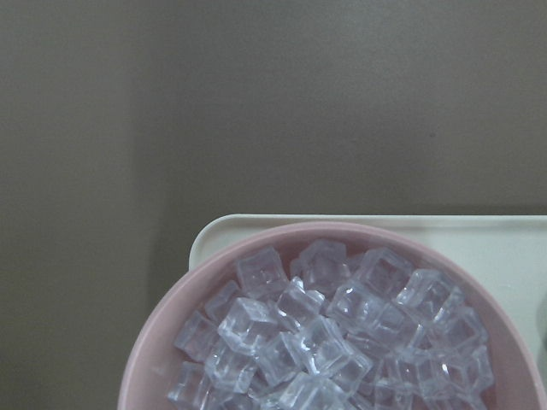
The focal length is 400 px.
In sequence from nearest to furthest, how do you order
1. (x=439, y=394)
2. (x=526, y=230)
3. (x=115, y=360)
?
(x=439, y=394) < (x=526, y=230) < (x=115, y=360)

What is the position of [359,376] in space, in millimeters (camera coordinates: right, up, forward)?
(46, -95, 216)

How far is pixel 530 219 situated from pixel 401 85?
12.8 cm

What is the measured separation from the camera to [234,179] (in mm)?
292

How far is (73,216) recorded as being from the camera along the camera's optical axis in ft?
0.992

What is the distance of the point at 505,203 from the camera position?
0.276m

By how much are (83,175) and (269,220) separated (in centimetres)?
14.8

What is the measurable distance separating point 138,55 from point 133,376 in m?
0.227

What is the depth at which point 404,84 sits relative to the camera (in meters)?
0.284

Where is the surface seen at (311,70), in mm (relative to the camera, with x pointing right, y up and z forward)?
(27, 98, 289)

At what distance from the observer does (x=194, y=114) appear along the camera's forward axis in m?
0.296

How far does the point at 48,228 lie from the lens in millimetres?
304

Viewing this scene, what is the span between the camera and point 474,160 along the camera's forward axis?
278 millimetres

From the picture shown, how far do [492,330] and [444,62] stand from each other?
186 millimetres

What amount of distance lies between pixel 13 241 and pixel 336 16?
29.9 cm

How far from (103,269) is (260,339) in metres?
0.149

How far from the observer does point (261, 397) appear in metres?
0.222

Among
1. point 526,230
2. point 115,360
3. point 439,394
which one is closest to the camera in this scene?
point 439,394

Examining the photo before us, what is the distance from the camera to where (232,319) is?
0.221 meters

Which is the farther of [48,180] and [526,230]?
[48,180]

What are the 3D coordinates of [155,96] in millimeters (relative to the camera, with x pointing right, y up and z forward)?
(-90, 81, 299)

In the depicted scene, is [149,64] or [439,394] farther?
[149,64]
